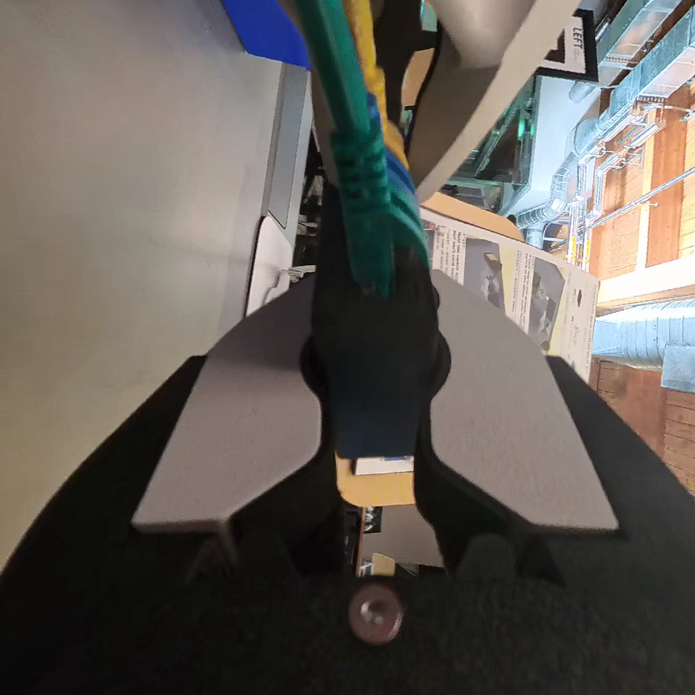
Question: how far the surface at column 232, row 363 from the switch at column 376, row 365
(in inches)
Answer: It's about 1.2 inches.

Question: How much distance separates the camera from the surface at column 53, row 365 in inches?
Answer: 8.1 inches.

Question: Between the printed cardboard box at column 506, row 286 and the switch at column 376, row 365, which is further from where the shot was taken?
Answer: Looks like the printed cardboard box.

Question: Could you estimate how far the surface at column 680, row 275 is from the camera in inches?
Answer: 115.6 inches from the camera.

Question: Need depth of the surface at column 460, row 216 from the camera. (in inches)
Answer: 19.1 inches from the camera.

